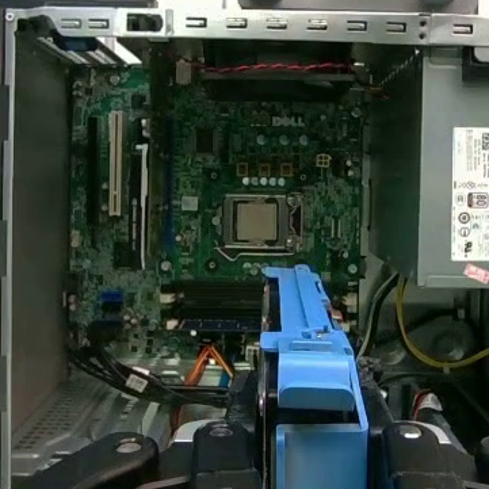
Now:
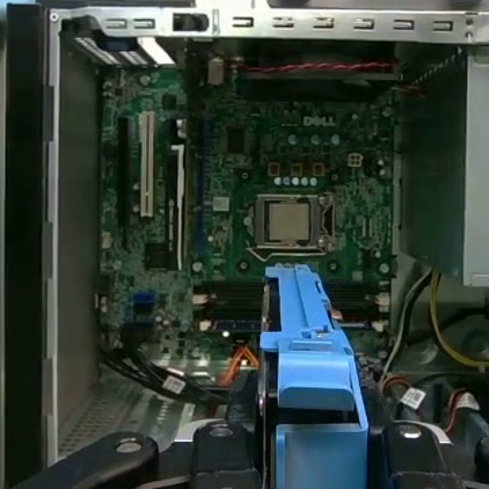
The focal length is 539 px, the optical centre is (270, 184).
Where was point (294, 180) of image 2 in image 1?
[262, 181]
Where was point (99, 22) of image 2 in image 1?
[54, 22]
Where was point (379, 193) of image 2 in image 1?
[348, 193]
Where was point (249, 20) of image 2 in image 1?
[202, 21]
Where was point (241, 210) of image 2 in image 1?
[210, 210]
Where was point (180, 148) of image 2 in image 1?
[144, 147]
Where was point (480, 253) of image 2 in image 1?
[434, 255]
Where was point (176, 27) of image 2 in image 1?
[131, 27]
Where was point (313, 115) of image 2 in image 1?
[282, 116]
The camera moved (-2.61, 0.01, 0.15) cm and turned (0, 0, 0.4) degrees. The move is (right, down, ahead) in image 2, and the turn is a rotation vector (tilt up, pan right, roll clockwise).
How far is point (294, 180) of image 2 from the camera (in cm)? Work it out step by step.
In image 1: (262, 181)
Lens distortion: small
With the camera's turn undone = (262, 181) rotated by (0, 0, -0.4) degrees = (262, 181)
Disparity in x = 262 - 294 = -32 px
Pixels from centre = 262 - 270 = -8 px
Depth = (focal length × move right - pixels from centre × move ahead) / disparity = (539 × (-2.61) - (-8) × 0.15) / (-32) = (-1406.79 - (-1.2)) / (-32) = -1405.59 / (-32) = 43.9 cm
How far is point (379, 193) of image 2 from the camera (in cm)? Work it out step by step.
In image 1: (348, 193)
Lens distortion: small
With the camera's turn undone = (348, 193) rotated by (0, 0, -0.4) degrees = (348, 192)
Disparity in x = 348 - 379 = -31 px
Pixels from centre = 348 - 270 = 78 px
Depth = (focal length × move right - pixels from centre × move ahead) / disparity = (539 × (-2.61) - 78 × 0.15) / (-31) = (-1406.79 - 11.7) / (-31) = -1418.49 / (-31) = 45.8 cm
